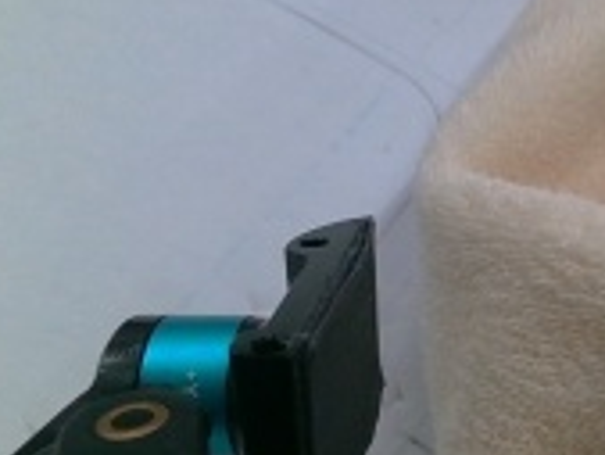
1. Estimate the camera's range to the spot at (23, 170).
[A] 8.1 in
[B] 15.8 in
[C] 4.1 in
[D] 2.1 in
A
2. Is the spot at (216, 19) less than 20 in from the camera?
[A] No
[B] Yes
B
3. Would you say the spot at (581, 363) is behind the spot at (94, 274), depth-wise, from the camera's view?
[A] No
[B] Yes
A
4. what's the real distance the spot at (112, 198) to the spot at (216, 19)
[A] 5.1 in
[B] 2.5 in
B
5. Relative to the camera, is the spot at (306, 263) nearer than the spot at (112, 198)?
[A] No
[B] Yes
B
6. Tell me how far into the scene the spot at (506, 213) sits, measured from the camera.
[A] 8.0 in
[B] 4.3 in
B
